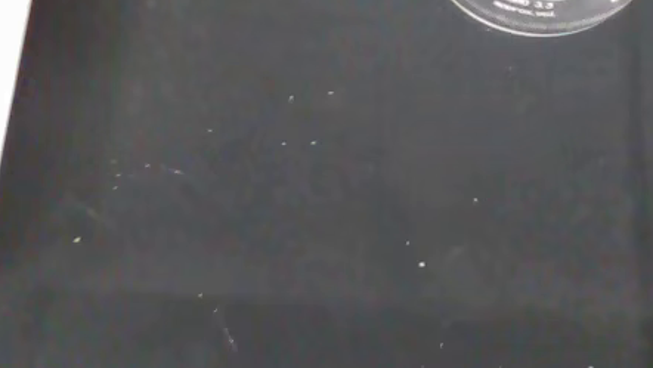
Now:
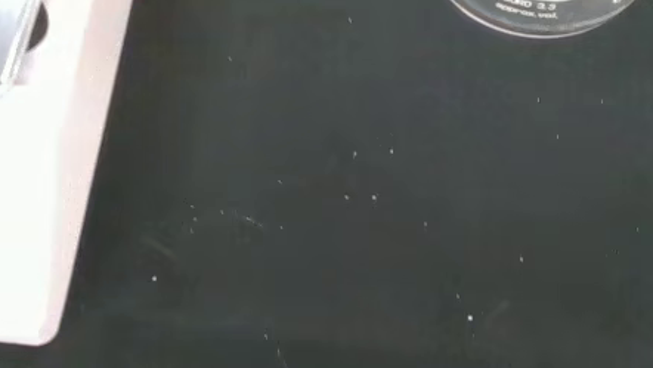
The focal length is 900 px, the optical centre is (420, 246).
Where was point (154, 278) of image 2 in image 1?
[77, 239]
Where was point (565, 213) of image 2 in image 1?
[519, 149]
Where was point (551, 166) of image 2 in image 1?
[502, 100]
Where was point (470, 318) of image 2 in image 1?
[421, 264]
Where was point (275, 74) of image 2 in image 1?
[201, 20]
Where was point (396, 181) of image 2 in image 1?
[336, 124]
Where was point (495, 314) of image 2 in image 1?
[448, 258]
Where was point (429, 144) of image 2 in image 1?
[370, 84]
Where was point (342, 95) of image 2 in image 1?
[274, 38]
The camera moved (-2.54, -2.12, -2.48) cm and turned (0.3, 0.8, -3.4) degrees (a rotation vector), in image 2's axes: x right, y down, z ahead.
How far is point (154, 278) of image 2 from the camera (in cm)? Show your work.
Same point in image 1: (77, 239)
Lens distortion: small
Without the rotation = (77, 239) rotated by (-0.3, -0.8, 3.4) degrees = (63, 223)
Parallax in x = 63 - 154 = -91 px
Pixels from centre = 63 - 420 = -357 px
Depth = (focal length * move right - pixels from centre * move ahead) / parallax = (900 * (-2.54) - (-357) * (-2.48)) / (-91) = (-2286 - 885.36) / (-91) = -3171.36 / (-91) = 34.9 cm
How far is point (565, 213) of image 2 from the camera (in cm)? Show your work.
Same point in image 1: (519, 149)
Lens distortion: small
Without the rotation = (519, 149) rotated by (-0.3, -0.8, 3.4) degrees = (512, 160)
Parallax in x = 512 - 565 = -53 px
Pixels from centre = 512 - 420 = 92 px
Depth = (focal length * move right - pixels from centre * move ahead) / parallax = (900 * (-2.54) - 92 * (-2.48)) / (-53) = (-2286 - (-228.16)) / (-53) = -2057.84 / (-53) = 38.8 cm
